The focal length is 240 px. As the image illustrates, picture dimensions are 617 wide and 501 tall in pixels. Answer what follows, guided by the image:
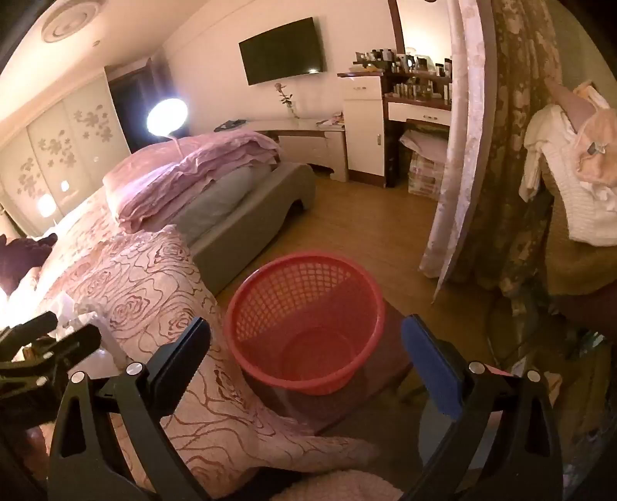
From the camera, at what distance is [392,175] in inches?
60.69

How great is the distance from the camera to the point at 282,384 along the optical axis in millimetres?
226

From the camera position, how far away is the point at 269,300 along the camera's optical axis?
0.374 m

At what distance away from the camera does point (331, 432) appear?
1.075ft

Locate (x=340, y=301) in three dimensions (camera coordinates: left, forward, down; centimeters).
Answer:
(-5.7, 38.6, 7.9)

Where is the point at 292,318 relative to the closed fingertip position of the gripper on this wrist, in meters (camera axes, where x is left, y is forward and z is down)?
(0.025, 0.290, 0.081)

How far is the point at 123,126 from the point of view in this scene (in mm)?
2477

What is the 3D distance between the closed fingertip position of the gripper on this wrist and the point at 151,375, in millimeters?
88

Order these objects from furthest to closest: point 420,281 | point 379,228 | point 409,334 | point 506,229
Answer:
point 379,228
point 420,281
point 506,229
point 409,334

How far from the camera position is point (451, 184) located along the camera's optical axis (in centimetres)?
59.0

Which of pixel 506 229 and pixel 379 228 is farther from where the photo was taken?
pixel 379 228

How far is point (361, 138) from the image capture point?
139.7 centimetres

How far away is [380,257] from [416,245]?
8.33 inches

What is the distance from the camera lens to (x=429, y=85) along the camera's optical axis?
1.104 m

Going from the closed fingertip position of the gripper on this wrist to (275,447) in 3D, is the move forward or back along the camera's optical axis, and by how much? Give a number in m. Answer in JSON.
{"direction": "forward", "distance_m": 0.038}

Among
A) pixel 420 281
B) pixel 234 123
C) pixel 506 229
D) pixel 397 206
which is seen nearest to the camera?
pixel 506 229

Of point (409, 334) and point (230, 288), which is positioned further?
point (230, 288)

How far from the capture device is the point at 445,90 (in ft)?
3.385

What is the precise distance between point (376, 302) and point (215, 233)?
881 millimetres

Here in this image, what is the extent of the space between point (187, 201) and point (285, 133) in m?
1.160

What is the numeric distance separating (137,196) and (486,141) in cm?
117.6

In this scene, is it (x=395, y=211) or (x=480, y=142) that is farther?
(x=395, y=211)

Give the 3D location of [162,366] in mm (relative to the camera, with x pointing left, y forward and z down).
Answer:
(50, 64, 39)

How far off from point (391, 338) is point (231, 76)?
115.86 inches

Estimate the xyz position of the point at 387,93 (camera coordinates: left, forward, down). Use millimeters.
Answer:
(-483, 1115, -950)

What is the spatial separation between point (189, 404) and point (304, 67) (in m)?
2.213

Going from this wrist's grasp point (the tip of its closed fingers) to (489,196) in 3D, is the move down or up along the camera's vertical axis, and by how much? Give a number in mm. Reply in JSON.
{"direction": "up", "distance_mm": 212}
